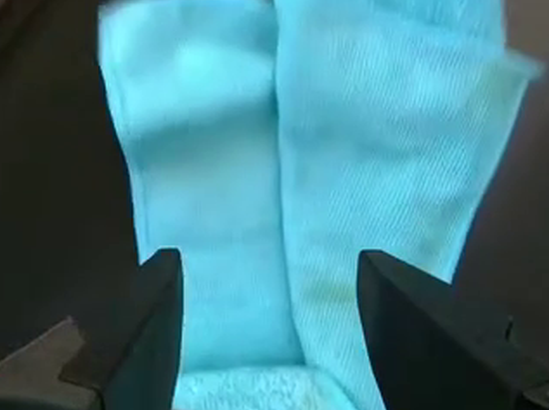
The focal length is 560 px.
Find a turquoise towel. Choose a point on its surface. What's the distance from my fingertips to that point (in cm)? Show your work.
Where the fingertips would meet: at (273, 273), depth: about 11.0 cm
Turquoise towel: at (314, 108), depth: about 24.3 cm
Ahead = object depth - fingertip depth = 24.3 - 11.0 = 13.3 cm
Right of the fingertips: about 3.0 cm
Down from the fingertips: about -4.8 cm
Straight-line distance = sqrt(ahead^2 + right^2 + down^2) = sqrt(13.3^2 + 3.0^2 + (-4.8)^2) = 14.5 cm
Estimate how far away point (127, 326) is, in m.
0.073
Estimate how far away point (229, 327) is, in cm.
27.3
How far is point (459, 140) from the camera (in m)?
0.251
